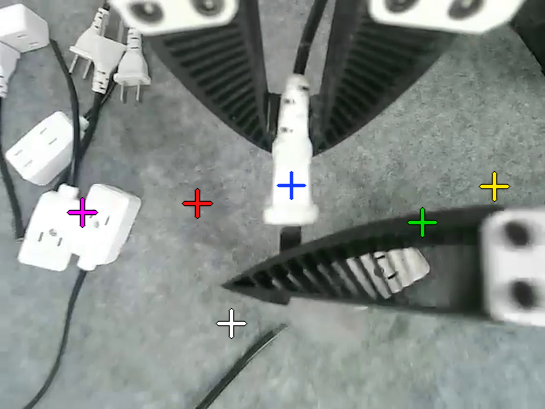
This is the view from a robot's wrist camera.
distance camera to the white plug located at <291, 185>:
10.1 cm.
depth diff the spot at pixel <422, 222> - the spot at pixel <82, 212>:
-17.5 cm.
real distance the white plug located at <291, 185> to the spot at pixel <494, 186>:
18.1 cm.
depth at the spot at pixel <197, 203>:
26.0 cm.
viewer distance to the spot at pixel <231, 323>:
24.8 cm.
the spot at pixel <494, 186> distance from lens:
22.8 cm.
